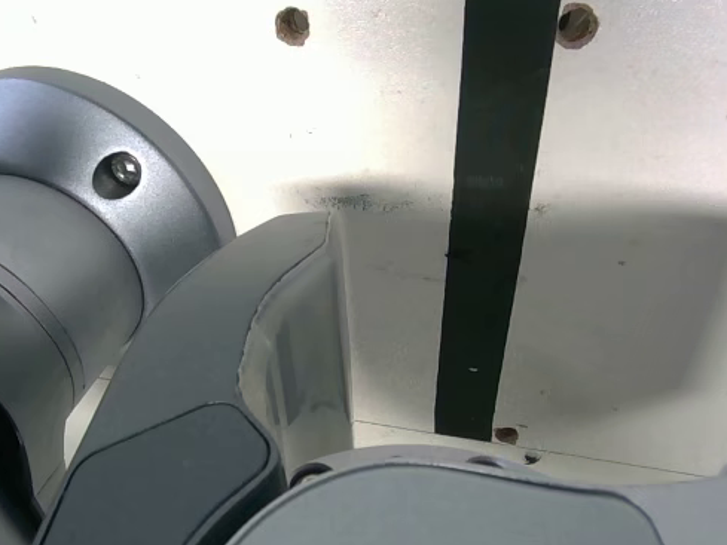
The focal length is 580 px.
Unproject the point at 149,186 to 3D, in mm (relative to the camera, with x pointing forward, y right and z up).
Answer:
(156, -59, 24)

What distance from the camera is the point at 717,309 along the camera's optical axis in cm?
16.2

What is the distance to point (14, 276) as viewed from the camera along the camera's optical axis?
0.417ft

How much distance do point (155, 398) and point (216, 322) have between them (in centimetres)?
1.5

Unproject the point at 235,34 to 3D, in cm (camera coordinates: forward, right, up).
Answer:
(14.2, -3.2, 5.9)

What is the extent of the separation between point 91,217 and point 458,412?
134mm

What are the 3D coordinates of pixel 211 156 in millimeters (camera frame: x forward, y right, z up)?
(163, -43, 33)

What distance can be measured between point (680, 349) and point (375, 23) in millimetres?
125

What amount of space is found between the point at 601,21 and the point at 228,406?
11.2cm

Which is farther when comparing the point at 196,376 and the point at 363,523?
the point at 196,376

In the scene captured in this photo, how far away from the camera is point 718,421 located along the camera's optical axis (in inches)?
7.26

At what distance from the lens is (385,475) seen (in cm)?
6.1

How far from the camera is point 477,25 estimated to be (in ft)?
0.430

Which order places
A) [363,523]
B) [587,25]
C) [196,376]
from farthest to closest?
[587,25]
[196,376]
[363,523]

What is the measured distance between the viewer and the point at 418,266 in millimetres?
172

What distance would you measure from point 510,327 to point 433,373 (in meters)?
0.032

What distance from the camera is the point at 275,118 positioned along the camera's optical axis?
0.501 feet

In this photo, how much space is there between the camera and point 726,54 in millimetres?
126

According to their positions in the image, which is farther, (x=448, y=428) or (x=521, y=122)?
(x=448, y=428)

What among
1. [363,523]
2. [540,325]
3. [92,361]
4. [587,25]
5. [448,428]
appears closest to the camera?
[363,523]

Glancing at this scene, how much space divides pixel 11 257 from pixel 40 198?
0.023 metres

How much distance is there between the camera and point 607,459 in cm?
20.3

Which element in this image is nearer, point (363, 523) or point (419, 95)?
point (363, 523)
